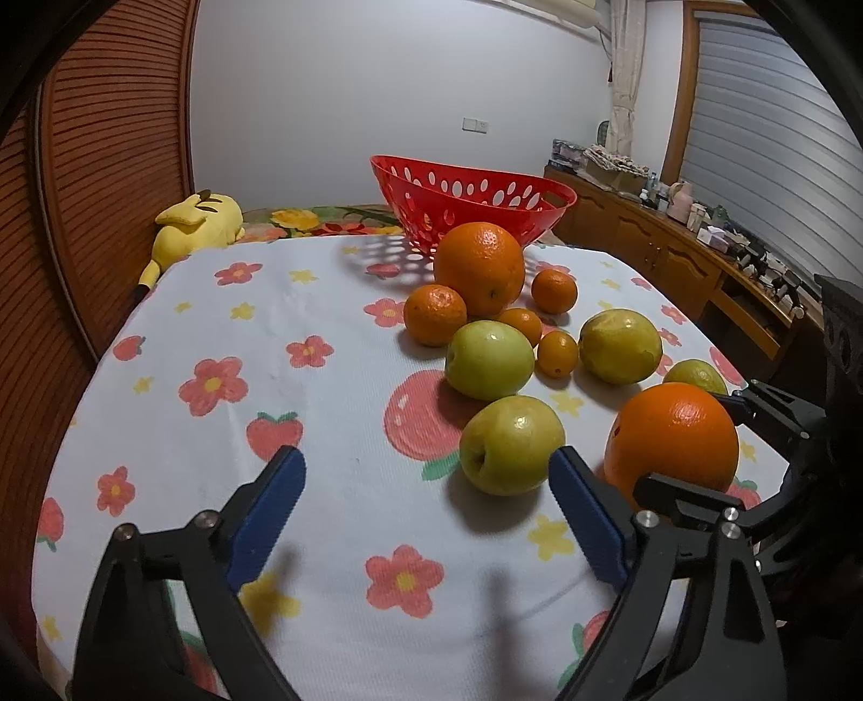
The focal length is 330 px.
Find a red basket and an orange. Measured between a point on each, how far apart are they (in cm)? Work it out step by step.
Red basket: pixel (432, 198), depth ≈ 27.3 cm
Orange: pixel (478, 259), depth ≈ 23.6 cm
Difference in the image plane ≈ 7.8 cm
Depth difference = 27.3 − 23.6 = 3.7 cm
Total distance = √(difference in the image plane² + depth difference²) = √(7.8² + 3.7²) = 8.6 cm
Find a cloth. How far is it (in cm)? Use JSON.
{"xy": [403, 583], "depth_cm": 12.0}
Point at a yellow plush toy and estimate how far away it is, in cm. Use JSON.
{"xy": [208, 220], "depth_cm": 75.5}
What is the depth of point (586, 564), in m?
0.130
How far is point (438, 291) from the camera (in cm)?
23.2
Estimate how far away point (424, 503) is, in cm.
15.2
